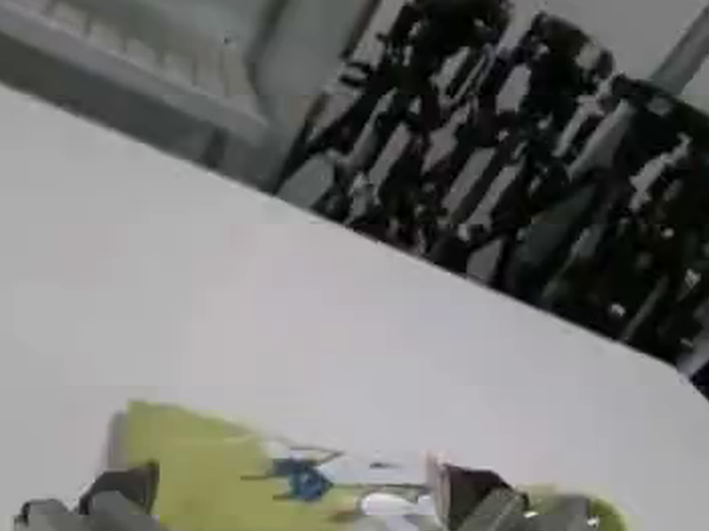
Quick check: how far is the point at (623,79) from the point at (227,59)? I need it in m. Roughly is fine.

0.9

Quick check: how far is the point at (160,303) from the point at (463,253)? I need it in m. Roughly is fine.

1.2

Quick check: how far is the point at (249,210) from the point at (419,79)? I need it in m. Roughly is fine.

0.7

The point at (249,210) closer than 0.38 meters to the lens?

no

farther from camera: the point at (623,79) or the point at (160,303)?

point at (623,79)

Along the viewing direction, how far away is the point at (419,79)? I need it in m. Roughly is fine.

1.2

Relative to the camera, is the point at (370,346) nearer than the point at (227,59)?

yes

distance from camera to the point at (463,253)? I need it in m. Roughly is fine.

1.5

